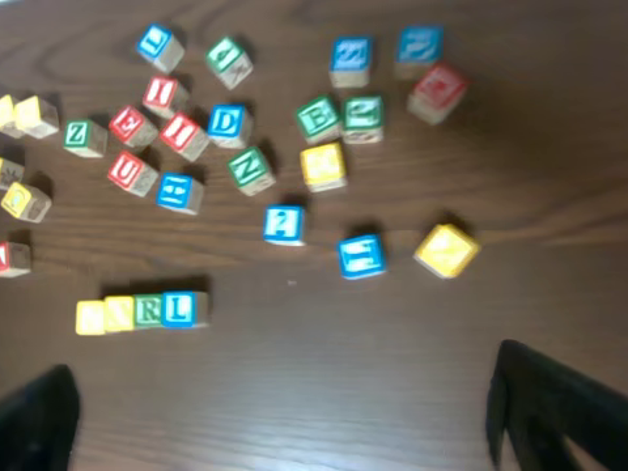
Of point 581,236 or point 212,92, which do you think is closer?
point 581,236

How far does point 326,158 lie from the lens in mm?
359

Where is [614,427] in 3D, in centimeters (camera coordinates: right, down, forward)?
(4.4, 2.8, 6.7)

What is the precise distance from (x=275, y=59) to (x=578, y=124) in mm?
270

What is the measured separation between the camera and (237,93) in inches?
16.39

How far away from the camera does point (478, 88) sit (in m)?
0.379

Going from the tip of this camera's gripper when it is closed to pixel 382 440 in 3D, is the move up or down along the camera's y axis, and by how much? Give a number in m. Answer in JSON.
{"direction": "down", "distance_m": 0.130}

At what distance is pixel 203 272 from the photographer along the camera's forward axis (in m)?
0.393

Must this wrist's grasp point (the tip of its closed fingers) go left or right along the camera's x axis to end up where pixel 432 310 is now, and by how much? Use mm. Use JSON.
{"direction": "right", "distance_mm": 105}

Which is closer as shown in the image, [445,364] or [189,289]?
[445,364]

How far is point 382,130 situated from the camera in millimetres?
386

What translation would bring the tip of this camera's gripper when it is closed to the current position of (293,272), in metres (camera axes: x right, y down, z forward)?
(-0.009, -0.001, 0.285)

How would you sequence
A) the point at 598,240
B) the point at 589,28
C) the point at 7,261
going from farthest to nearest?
the point at 7,261 > the point at 589,28 > the point at 598,240

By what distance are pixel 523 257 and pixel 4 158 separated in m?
0.543

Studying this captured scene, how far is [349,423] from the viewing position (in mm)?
352

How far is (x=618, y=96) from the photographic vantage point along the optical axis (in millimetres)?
361

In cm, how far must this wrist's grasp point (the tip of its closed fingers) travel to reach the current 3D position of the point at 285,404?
29.0

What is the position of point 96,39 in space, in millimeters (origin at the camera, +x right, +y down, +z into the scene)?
(-248, -223, 458)

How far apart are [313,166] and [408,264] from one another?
0.376ft

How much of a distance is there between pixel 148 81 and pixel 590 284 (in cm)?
44.5

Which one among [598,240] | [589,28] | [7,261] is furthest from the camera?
[7,261]

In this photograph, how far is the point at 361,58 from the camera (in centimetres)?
36.8

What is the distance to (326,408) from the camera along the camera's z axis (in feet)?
1.171

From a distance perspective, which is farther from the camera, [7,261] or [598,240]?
[7,261]

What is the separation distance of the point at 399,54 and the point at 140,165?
0.252 m

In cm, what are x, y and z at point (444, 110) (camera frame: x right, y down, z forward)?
(10.4, -10.1, 35.3)

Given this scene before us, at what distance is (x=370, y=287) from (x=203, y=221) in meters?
0.168
